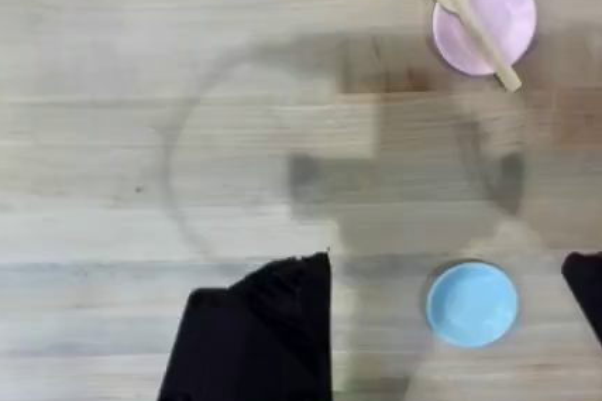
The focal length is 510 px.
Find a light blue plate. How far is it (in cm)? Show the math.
Position in the image: (471, 300)
Endpoints: (426, 304), (516, 304)
Size in pixels = 516 − 426 = 90 px
Actual size ≈ 7.9 cm
Depth = focal length × actual size ÷ size in pixels = 510 × 7.9 ÷ 90 = 44.8 cm
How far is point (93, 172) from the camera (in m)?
0.438
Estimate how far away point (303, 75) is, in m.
0.417
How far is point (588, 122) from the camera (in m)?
0.423
